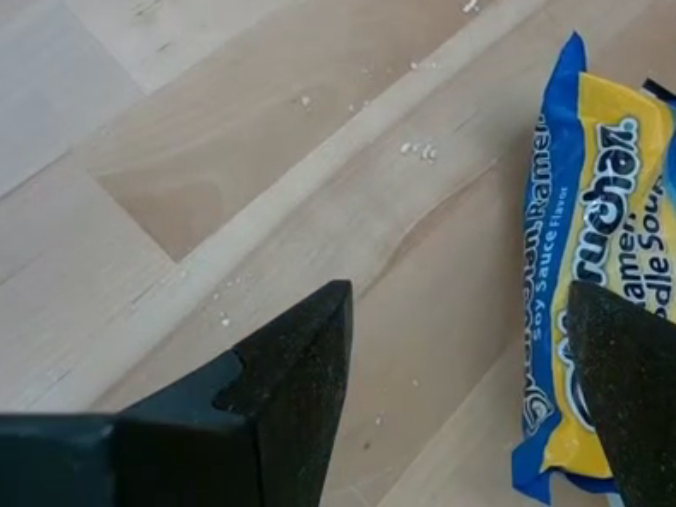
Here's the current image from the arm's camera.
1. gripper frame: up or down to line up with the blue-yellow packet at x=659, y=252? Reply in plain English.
Move down.
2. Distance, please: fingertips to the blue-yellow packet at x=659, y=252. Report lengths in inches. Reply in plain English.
Around 4.0 inches to the blue-yellow packet at x=659, y=252.
